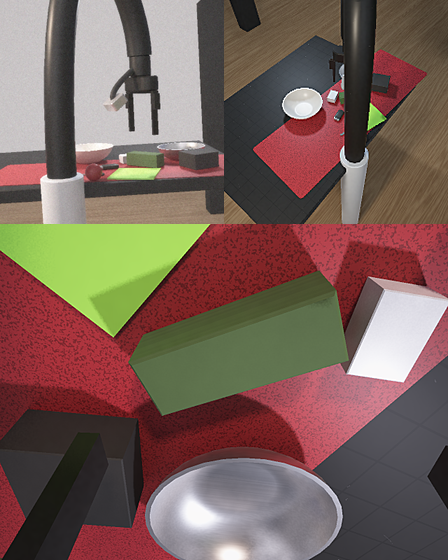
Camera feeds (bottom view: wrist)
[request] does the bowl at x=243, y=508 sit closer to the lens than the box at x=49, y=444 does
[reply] no
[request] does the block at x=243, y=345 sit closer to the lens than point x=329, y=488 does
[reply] yes
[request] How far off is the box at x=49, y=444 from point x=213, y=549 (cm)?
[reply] Looks like 14.5 centimetres.
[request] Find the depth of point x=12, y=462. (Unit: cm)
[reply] 17.2 centimetres, roughly.
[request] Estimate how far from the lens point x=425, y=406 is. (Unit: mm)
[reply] The depth is 189 millimetres.
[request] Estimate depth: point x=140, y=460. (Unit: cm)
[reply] Estimated at 21.4 centimetres.
